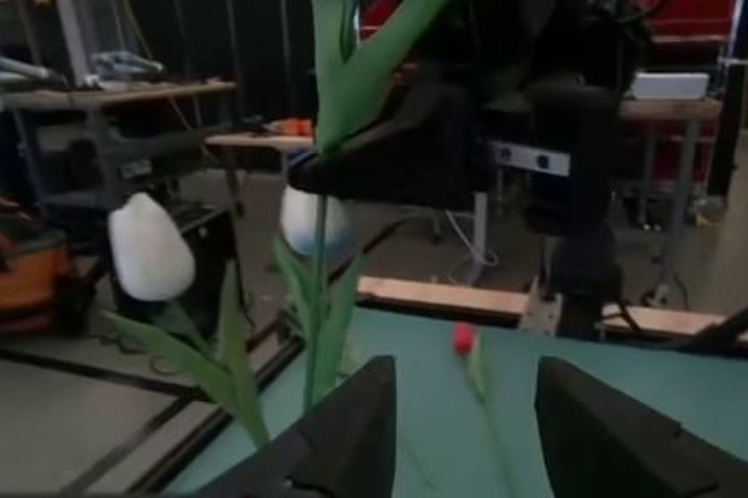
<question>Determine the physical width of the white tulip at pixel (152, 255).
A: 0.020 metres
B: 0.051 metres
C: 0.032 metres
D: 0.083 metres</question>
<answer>C: 0.032 metres</answer>
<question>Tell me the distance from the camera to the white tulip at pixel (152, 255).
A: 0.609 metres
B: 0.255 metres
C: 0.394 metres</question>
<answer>B: 0.255 metres</answer>
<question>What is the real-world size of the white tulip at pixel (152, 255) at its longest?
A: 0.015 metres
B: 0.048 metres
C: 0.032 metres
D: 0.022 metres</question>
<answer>B: 0.048 metres</answer>
